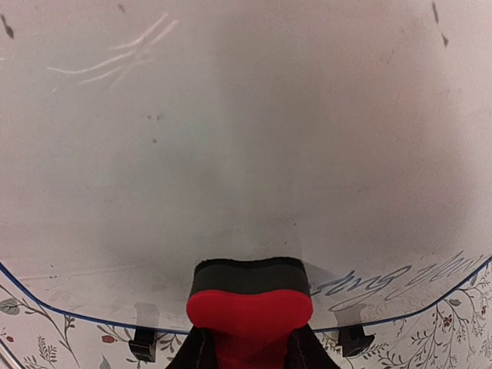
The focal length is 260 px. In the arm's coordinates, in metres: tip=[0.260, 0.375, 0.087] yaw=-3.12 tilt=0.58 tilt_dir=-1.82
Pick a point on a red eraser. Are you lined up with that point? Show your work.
Red eraser: pixel (250, 303)
Going straight down, the gripper lands at: (250, 317)
Gap right in the picture ≈ -0.005 m
Gap up in the picture ≈ 0.015 m
Picture right, in the arm's axes = (cos(yaw), sin(yaw)) = (cos(-3.12), sin(-3.12)) = (-1.000, -0.022)
Picture up, in the arm's axes = (-sin(yaw), cos(yaw)) = (0.022, -1.000)
Move = gap right × picture right + gap up × picture up = -0.005 × (-1.000, -0.022) + 0.015 × (0.022, -1.000) = (0.005, -0.015) m
Goal = tip + move = (0.260, 0.375) + (0.005, -0.015) = (0.265, 0.360) m
Distance to move = √(0.005² + (-0.015)²) = 0.016 m
Lined up (within 0.02 m)? 0.016 < 0.02, so yes
